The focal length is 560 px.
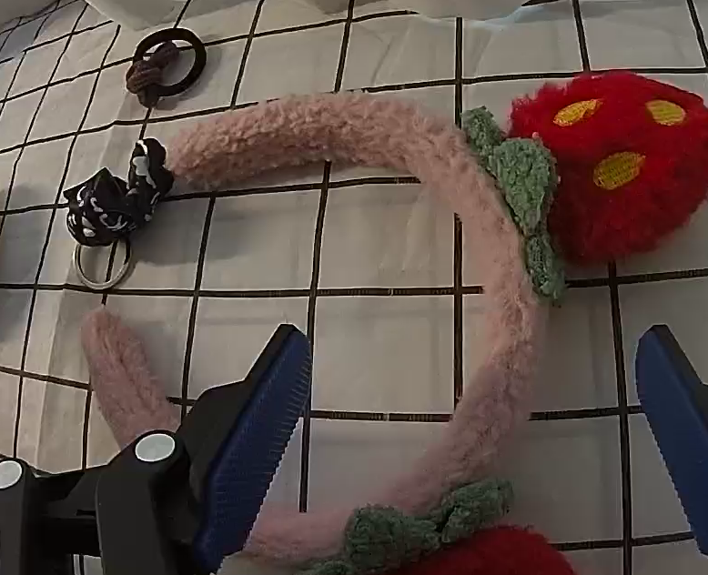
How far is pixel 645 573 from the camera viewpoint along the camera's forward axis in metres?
0.13

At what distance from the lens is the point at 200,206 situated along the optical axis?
0.695ft

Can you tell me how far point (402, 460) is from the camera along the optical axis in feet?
0.53

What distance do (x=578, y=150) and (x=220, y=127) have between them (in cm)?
12.1

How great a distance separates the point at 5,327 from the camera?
23.1cm

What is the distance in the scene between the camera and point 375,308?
17.7 centimetres

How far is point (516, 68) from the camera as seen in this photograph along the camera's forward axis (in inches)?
7.31

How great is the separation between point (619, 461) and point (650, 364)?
0.174ft

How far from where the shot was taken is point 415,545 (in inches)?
4.60

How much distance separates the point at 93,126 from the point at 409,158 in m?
0.17

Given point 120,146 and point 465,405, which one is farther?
point 120,146

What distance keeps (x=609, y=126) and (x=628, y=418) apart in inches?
3.25

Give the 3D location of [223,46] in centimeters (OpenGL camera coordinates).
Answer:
(-6.4, 10.6, -23.6)

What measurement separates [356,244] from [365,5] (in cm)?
10.9

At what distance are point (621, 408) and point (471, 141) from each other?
0.287 ft

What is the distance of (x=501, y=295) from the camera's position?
0.13 metres

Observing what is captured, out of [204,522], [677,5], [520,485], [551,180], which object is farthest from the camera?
[677,5]

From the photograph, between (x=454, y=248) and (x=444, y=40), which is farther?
(x=444, y=40)

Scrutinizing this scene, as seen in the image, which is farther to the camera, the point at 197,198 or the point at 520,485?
the point at 197,198

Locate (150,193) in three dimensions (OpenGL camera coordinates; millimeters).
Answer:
(-79, 33, -204)

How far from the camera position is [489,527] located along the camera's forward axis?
0.12 meters

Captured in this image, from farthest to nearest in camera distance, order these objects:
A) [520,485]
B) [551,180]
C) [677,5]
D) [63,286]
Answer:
[63,286] → [677,5] → [520,485] → [551,180]

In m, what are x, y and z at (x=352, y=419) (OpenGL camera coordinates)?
(-0.001, -0.040, -0.169)
